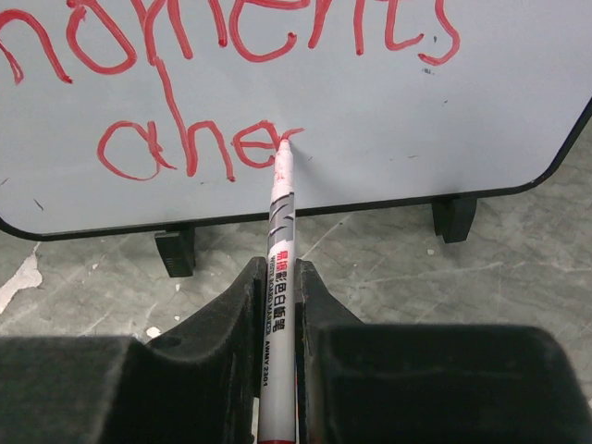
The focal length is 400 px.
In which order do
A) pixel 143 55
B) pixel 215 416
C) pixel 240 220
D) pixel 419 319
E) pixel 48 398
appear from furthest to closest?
1. pixel 419 319
2. pixel 240 220
3. pixel 143 55
4. pixel 215 416
5. pixel 48 398

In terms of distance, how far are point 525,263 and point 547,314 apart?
0.03 meters

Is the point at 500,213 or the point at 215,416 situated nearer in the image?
the point at 215,416

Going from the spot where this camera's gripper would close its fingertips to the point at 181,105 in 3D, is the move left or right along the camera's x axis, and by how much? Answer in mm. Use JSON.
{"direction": "left", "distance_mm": 42}

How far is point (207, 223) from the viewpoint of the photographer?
214 mm

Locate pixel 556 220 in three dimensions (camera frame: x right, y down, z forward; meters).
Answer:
(0.168, -0.001, 0.256)

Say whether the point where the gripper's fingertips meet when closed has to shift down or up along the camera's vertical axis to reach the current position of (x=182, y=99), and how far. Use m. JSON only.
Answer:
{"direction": "up", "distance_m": 0.067}

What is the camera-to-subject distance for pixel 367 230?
247 mm

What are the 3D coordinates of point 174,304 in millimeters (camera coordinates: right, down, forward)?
(-71, 48, 233)

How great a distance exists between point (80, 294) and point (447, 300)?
0.22 meters

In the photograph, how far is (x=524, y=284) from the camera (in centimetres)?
24.9

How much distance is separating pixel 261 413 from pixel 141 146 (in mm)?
124

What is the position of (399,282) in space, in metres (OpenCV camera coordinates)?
(0.063, 0.037, 0.243)

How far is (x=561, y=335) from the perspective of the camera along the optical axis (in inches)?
9.68

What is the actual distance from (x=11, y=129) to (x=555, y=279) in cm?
30.2

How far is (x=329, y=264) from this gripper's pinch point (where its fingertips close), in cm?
9.6

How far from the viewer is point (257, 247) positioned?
9.48 inches

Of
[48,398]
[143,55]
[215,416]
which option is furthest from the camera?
[143,55]

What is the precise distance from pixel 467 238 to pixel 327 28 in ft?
0.54

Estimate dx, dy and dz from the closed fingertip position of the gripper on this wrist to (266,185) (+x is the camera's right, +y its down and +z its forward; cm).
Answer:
(-1.0, -3.6, 4.8)

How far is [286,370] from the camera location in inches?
4.23

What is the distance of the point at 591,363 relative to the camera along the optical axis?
0.803 ft

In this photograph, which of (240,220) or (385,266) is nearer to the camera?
(240,220)

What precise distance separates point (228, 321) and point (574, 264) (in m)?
0.25

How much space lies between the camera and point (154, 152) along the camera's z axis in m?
0.18

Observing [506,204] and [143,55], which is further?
[506,204]

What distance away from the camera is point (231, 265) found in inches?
9.39
